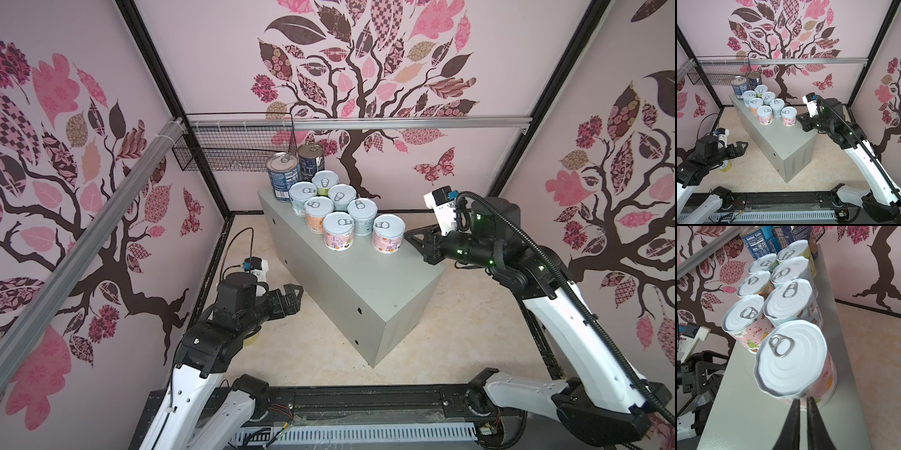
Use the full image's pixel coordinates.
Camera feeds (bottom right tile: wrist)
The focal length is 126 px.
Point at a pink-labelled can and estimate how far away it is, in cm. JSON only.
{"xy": [793, 369], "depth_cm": 10.8}
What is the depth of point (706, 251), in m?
0.536
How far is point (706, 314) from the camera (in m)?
0.624
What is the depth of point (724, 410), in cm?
17.6
